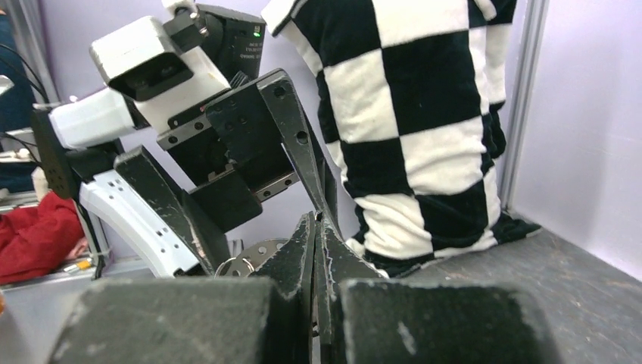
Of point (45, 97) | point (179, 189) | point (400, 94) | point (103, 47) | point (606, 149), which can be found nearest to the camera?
point (103, 47)

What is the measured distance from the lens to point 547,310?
0.53m

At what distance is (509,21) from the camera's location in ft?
1.86

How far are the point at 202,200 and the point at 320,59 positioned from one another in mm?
435

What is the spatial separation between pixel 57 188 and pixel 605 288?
89.4 centimetres

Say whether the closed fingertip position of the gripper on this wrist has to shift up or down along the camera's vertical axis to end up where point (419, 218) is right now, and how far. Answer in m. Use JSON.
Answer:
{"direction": "down", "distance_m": 0.049}

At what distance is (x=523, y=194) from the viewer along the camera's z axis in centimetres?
84.5

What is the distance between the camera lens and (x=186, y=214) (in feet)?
0.70

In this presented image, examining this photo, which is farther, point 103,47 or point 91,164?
point 91,164

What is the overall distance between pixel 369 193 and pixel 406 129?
15.8 centimetres

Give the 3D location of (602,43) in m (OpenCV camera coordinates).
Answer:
(0.546, -0.269, 0.627)

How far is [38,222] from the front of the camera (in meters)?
0.76

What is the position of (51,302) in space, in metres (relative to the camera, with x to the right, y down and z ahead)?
(-0.504, 0.223, 0.609)

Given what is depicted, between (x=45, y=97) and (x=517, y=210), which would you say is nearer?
(x=45, y=97)

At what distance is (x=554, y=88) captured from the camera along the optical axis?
0.73 metres

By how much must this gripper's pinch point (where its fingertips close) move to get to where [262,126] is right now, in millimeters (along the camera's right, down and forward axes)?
(-38, -56, 79)

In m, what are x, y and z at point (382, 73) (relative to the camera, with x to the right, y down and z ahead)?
(0.102, -0.175, 0.525)

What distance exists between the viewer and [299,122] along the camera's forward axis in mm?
213

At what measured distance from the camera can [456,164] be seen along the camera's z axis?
0.59 metres

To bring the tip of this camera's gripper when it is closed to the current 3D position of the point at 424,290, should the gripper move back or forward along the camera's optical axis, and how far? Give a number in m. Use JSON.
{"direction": "back", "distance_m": 0.117}

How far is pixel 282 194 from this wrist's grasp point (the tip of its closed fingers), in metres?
0.63

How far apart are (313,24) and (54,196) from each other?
745 mm

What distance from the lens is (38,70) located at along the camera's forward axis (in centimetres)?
56.8

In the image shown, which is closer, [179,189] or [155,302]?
[155,302]

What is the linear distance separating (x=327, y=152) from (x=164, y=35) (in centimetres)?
57.5

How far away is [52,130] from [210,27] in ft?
1.06

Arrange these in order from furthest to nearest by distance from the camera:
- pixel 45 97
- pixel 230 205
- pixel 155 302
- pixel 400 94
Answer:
pixel 45 97 > pixel 400 94 > pixel 230 205 > pixel 155 302
